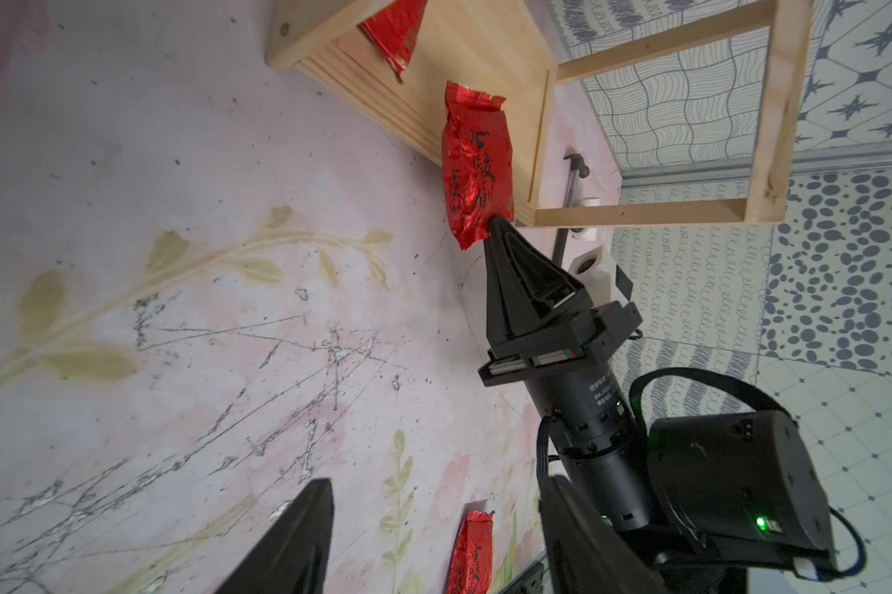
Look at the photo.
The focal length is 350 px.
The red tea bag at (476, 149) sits 7.4 inches from the gripper's fingertips.
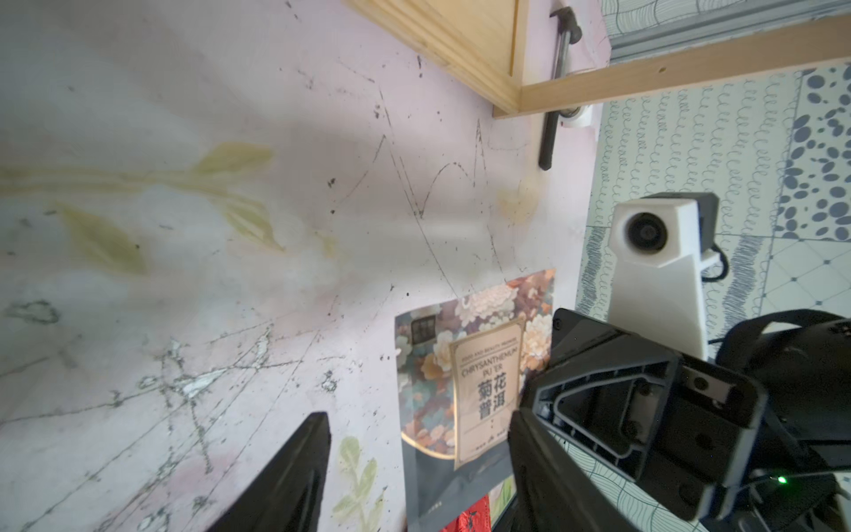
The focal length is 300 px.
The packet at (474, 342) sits 1.3 inches from the gripper's fingertips.
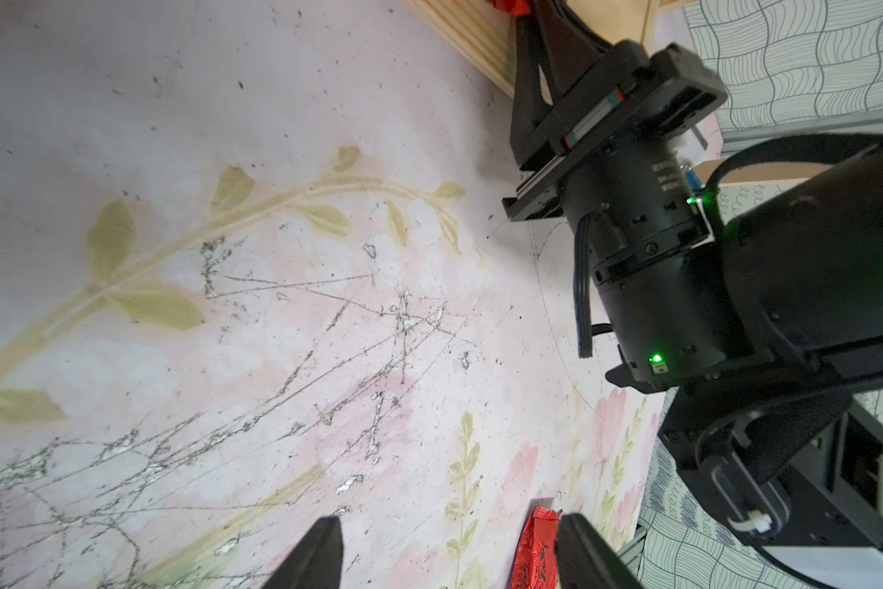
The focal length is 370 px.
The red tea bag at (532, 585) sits 13.4 inches from the gripper's fingertips.
